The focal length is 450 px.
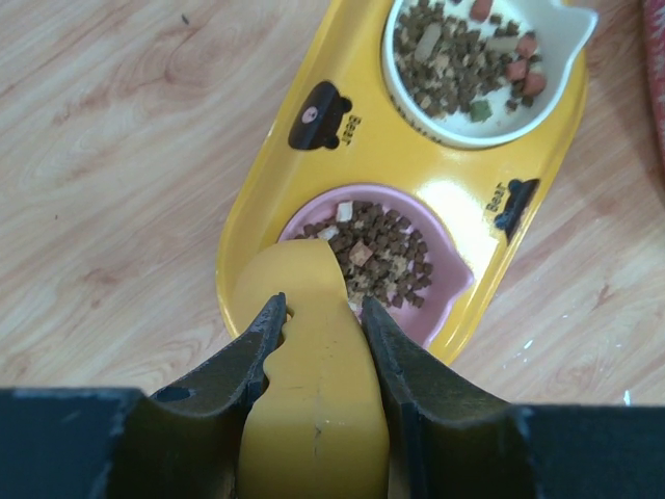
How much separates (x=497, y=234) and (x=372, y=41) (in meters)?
0.157

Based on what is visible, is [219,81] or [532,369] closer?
[219,81]

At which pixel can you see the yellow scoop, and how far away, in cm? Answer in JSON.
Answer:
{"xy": [317, 343], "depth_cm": 10.5}

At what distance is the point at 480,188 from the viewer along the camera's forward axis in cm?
31.2

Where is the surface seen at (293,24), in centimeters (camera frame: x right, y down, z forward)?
(-3.0, -17.0, 33.9)

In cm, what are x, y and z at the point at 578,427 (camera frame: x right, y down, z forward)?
(1.8, 1.3, 3.3)

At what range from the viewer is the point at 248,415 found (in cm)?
6.1

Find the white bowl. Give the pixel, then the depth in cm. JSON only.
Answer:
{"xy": [464, 52], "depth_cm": 31.2}

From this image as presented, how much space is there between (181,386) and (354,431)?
3.0 cm

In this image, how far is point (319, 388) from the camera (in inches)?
3.12

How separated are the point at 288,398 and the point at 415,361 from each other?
3.0cm

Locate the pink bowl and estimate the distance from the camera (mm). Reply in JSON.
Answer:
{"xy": [444, 290], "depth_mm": 313}

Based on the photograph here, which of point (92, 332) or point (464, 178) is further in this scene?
point (92, 332)

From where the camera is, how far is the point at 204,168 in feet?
1.114

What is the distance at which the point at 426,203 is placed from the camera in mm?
310

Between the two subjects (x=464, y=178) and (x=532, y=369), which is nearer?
(x=464, y=178)

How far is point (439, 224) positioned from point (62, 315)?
287 mm

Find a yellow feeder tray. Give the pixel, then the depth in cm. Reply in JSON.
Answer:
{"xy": [287, 177], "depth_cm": 30.5}

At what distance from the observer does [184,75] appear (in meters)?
0.335

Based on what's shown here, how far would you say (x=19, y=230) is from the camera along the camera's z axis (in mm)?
331

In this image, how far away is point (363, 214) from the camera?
317 millimetres
